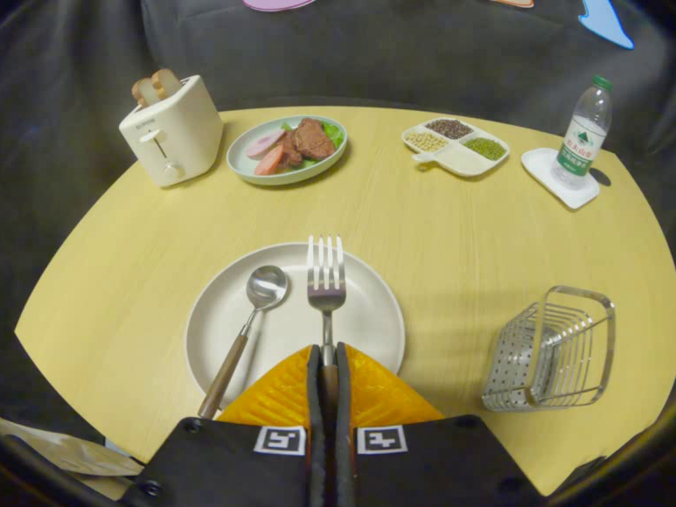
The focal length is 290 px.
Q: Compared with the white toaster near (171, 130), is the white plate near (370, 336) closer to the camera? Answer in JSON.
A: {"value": true}
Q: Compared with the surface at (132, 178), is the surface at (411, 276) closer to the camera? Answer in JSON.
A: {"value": true}
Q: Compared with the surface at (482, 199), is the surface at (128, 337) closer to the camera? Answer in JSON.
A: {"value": true}
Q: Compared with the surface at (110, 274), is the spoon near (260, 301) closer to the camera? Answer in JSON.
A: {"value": true}
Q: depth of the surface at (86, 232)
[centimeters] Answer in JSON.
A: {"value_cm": 42.2}
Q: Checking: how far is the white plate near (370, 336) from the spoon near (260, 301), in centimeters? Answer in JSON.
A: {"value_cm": 11.9}
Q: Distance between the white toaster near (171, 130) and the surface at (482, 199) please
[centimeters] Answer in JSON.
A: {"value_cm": 49.4}
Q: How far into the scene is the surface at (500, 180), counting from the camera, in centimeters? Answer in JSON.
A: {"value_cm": 38.3}
